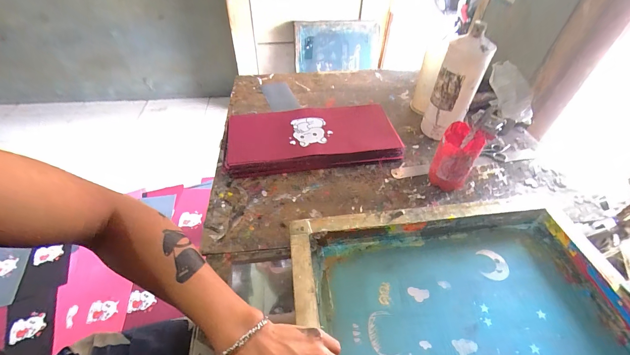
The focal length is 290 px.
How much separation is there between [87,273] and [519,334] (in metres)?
1.301

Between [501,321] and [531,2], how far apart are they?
637 millimetres

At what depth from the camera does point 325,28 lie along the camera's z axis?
120.5 centimetres

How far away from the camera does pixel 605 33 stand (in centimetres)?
55.5

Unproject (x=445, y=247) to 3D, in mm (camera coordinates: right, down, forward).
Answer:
(212, 114, 465)

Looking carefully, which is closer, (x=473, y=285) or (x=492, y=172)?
(x=473, y=285)

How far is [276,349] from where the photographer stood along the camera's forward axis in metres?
0.272

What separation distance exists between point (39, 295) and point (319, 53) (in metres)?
1.476

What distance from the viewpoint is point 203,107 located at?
1.862 meters

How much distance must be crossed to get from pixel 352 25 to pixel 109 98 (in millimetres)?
1556

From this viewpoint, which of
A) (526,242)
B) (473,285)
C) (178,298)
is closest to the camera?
(178,298)

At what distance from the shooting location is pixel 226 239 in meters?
0.472

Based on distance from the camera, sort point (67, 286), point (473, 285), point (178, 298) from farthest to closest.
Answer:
point (67, 286), point (473, 285), point (178, 298)

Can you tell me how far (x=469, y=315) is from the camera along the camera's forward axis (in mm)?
393

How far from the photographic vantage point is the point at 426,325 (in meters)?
0.384

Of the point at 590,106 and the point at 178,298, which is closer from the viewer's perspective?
the point at 178,298

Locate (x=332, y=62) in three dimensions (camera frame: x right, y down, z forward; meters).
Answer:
(0.087, -0.575, 1.433)

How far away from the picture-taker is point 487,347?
1.193 ft

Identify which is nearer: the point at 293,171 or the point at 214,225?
the point at 214,225

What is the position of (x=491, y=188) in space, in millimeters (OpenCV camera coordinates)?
(340, 22, 551)

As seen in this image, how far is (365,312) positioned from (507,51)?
0.681 m

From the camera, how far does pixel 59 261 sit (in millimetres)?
1092

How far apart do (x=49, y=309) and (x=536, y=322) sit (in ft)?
4.641
